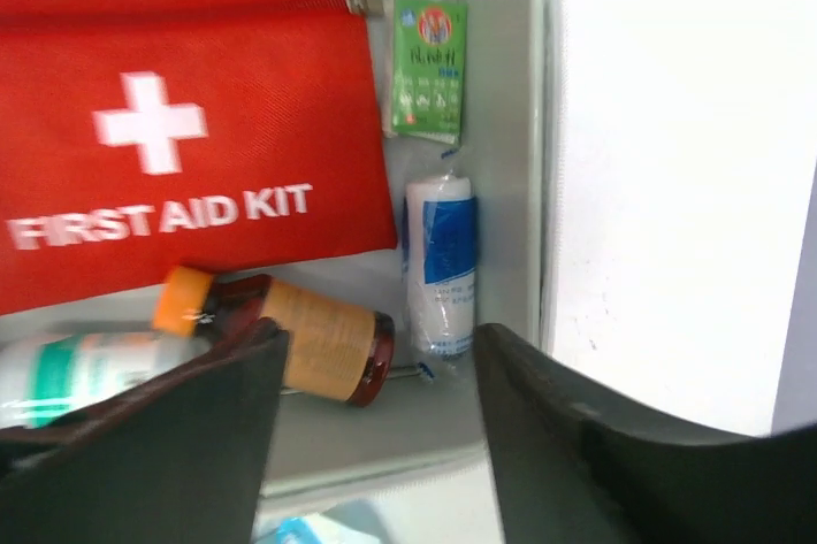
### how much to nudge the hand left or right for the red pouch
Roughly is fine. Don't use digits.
Nine centimetres to the left.

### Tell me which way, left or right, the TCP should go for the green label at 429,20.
Right.

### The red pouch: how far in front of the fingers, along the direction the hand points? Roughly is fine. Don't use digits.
Eight centimetres.

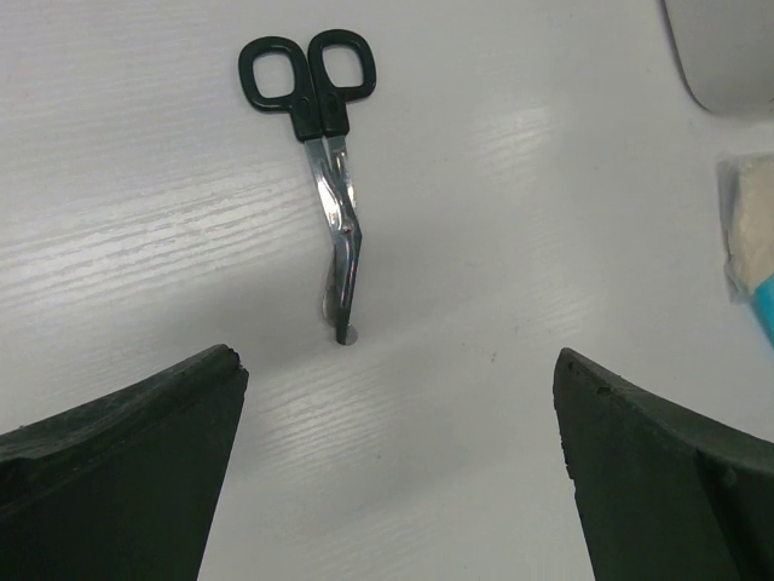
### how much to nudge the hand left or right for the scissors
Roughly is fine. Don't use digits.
Four centimetres to the left.

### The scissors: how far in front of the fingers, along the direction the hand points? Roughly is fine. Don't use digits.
Fourteen centimetres.

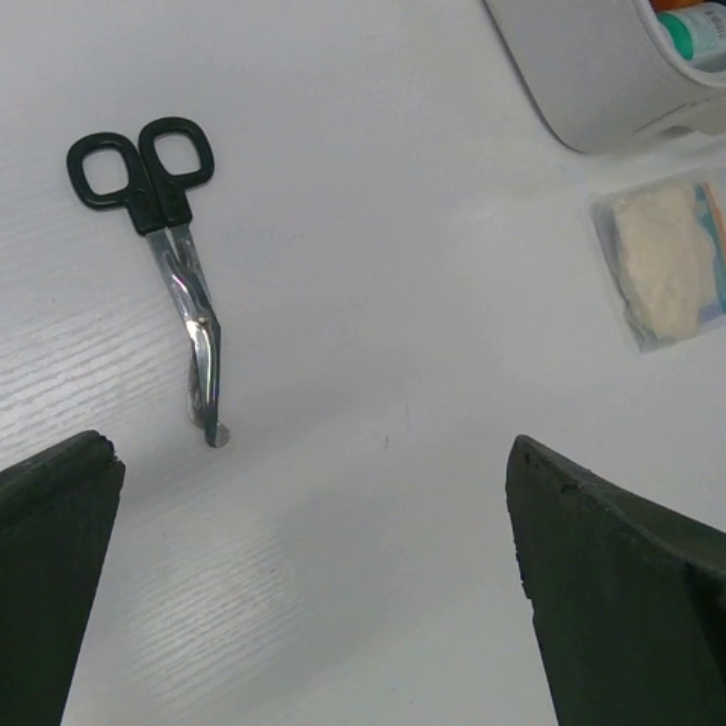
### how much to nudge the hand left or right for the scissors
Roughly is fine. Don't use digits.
Seven centimetres to the left.

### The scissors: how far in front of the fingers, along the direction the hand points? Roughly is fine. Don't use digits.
Sixteen centimetres.

